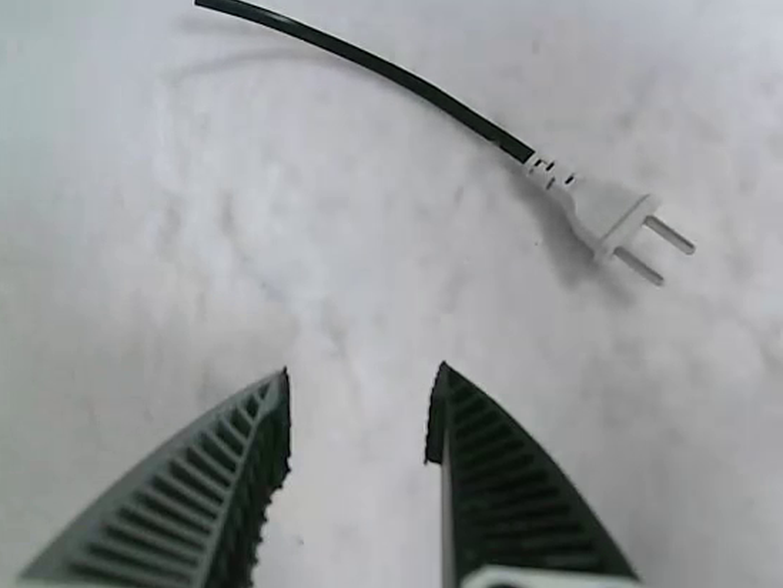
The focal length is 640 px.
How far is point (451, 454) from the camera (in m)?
0.10
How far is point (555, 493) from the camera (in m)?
0.09
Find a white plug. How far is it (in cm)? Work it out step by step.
Position in the image: (606, 214)
Edge pixels: (592, 250), (617, 185)
Size in the image = √((617 − 592)² + (250 − 185)²) = 70 px
Real size ≈ 2.0 cm
Depth = focal length × real size / size in the image = 640 × 2.0 / 70 = 18.3 cm
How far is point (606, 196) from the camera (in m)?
0.19
